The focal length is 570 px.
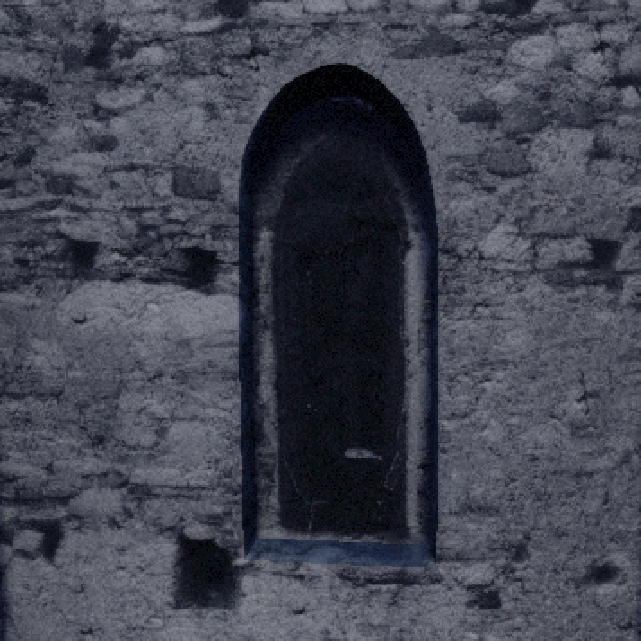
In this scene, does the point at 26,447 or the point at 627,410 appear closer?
the point at 627,410

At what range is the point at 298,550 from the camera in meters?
3.25

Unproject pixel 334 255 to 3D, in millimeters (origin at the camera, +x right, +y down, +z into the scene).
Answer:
(90, -364, 3544)

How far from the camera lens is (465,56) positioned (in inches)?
125

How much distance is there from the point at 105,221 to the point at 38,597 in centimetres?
217

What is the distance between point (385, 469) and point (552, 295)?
1.38m

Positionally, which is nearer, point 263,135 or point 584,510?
point 584,510

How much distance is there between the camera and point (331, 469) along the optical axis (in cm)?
346

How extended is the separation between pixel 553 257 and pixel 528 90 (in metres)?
0.86

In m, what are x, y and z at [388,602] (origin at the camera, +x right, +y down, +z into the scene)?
(0.38, 1.57, 3.00)

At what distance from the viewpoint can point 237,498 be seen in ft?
10.2

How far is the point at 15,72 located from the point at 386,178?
2109mm

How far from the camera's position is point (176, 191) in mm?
3254

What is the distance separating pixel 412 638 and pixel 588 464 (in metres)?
1.36

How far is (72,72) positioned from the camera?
334cm

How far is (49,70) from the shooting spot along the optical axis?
11.0ft

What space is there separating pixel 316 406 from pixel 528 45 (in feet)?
7.33

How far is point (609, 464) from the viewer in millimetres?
2961

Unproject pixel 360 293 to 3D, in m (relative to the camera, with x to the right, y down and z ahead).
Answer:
(0.24, -0.14, 3.52)

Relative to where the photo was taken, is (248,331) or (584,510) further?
(248,331)

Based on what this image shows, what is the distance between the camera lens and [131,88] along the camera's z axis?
3313 mm
